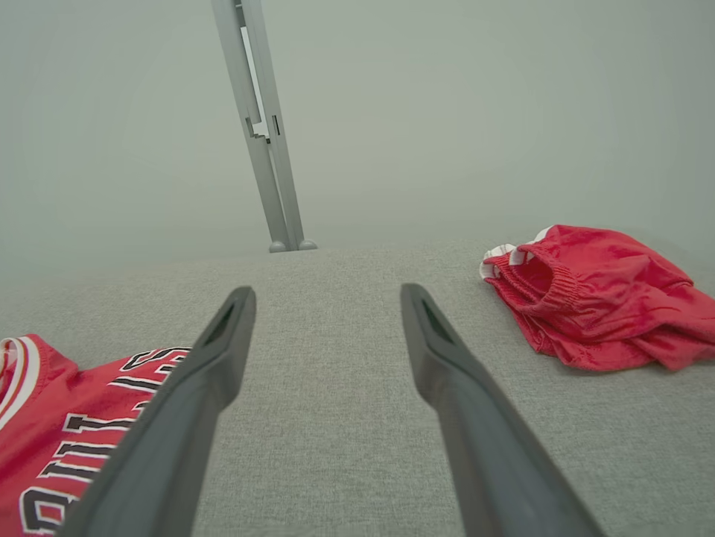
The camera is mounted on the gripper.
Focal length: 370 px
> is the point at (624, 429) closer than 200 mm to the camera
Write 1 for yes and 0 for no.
0
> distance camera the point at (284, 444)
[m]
0.244 m.
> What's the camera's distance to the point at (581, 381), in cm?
27.4 cm.
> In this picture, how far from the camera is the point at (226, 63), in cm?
62.4 cm.
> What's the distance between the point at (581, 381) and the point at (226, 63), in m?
0.684 m.
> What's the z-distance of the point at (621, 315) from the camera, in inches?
11.2 in.
